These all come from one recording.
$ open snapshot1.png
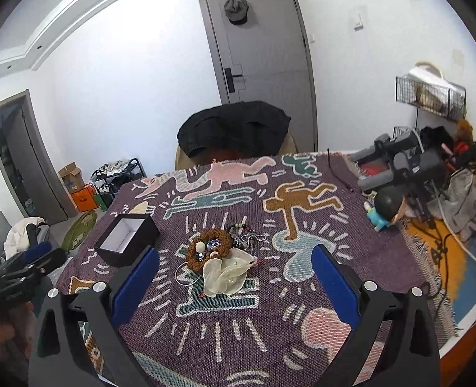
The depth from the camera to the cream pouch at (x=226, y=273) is 26.8 cm.
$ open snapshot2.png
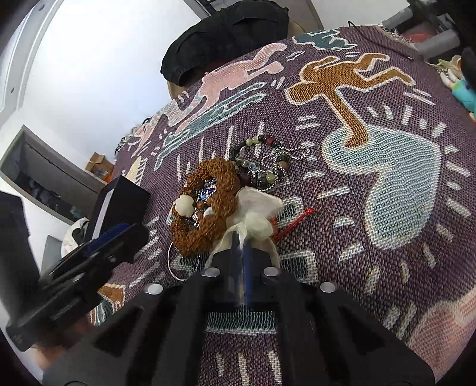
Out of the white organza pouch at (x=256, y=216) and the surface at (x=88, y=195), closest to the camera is the white organza pouch at (x=256, y=216).
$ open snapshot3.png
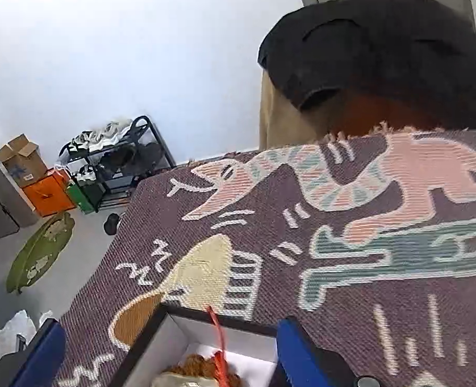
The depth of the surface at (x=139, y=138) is 177.6 cm.
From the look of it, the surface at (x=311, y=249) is 30.3 cm from the camera.
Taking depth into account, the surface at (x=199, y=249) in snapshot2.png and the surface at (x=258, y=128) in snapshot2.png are 14.7 cm apart.
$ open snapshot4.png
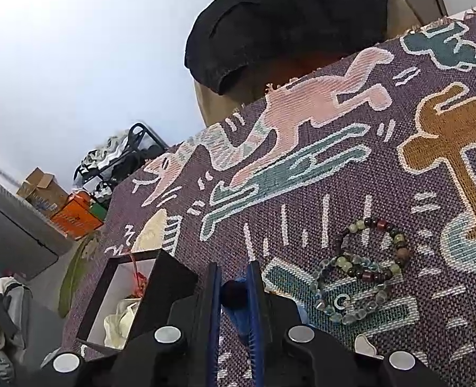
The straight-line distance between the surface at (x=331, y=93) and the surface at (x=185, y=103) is 158.9 cm.
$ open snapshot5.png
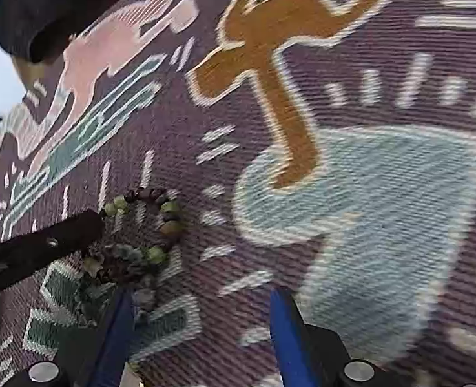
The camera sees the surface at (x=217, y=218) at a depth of 19.4 cm.
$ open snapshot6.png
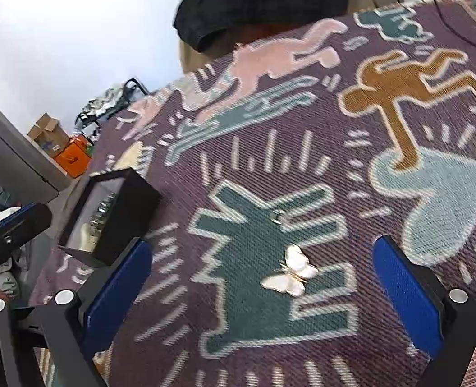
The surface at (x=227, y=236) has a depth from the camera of 26.4 cm.
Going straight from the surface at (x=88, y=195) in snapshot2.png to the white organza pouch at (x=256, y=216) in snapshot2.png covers 324.9 cm.
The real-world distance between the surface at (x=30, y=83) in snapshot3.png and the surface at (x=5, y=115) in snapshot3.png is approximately 41.9 cm.
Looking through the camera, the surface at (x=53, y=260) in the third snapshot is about 180.2 cm away.
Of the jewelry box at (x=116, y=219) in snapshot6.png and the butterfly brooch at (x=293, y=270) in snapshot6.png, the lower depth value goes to the butterfly brooch.
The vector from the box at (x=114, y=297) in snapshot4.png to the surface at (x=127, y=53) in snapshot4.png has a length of 166.5 cm.
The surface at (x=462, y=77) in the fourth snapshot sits 29.8 cm from the camera.
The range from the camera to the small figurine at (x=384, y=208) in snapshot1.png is 26.1 cm.
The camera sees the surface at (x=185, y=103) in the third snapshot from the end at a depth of 190.9 cm.
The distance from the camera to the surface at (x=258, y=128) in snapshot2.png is 20.5 cm.
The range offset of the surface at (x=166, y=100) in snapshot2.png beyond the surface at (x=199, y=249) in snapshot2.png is 143.8 cm.
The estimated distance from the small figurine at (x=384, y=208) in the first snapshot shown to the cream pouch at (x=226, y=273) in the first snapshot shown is 29.0 cm.
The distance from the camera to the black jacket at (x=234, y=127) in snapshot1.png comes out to 76.7 cm.
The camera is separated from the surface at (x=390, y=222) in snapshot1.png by 26.9 cm.
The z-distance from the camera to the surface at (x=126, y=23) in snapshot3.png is 147.8 cm.
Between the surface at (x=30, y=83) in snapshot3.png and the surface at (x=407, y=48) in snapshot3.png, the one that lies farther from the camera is the surface at (x=30, y=83) in snapshot3.png.
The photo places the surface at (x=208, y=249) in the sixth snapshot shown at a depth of 26.8 cm.
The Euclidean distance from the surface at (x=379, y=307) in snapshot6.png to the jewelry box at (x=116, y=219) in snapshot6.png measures 26.6 cm.
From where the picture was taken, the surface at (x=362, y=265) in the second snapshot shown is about 8.9 cm away.
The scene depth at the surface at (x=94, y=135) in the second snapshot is 169.5 cm.
